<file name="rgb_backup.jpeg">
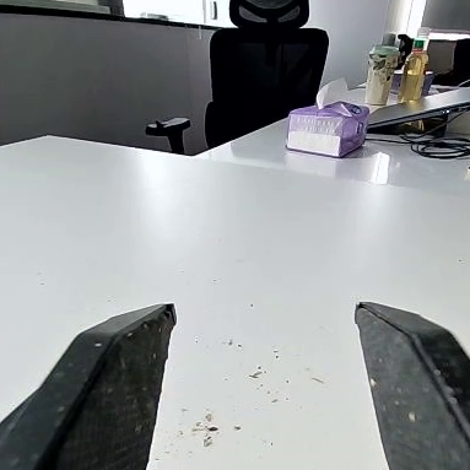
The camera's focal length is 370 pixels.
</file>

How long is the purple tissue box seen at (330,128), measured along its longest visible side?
Looks like 12.3 cm.
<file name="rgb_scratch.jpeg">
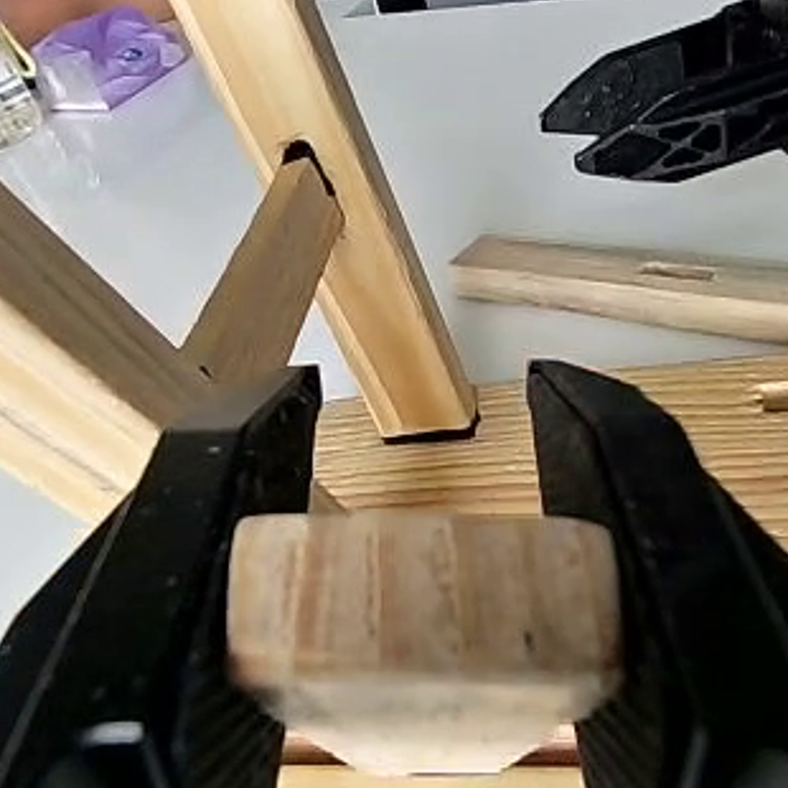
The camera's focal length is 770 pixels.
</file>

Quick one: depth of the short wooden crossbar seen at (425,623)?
Depth: 6.1 cm.
